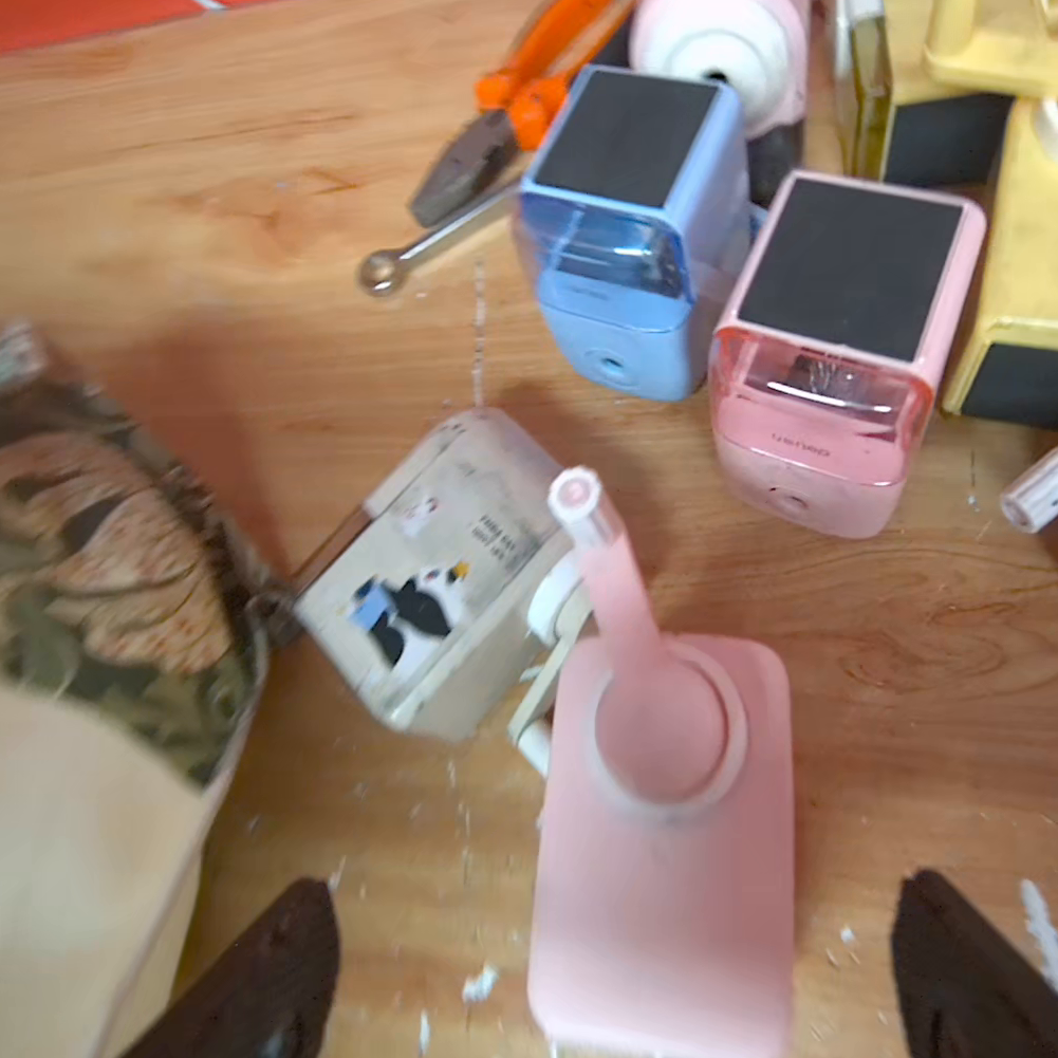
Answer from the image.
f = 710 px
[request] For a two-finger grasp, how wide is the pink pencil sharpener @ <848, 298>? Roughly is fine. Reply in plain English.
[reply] That'd be about 5 cm.
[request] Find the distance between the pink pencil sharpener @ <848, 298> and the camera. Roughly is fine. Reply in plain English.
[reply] It's about 17 cm away.
